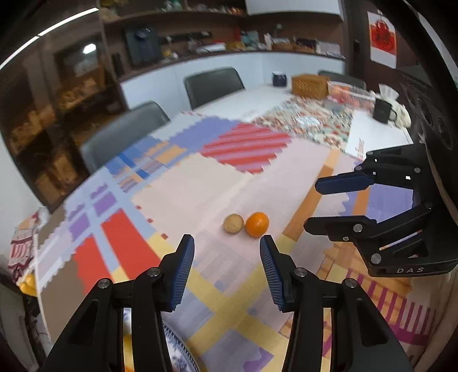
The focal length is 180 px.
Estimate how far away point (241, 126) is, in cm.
48.9
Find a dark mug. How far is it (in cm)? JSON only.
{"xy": [279, 78], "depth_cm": 79.7}
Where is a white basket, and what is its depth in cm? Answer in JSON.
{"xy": [344, 93], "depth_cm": 55.8}
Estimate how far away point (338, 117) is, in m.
0.50
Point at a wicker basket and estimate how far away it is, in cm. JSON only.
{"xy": [312, 87], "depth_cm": 62.3}
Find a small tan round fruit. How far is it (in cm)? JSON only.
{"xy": [232, 224], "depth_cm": 23.5}
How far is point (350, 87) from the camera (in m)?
0.61
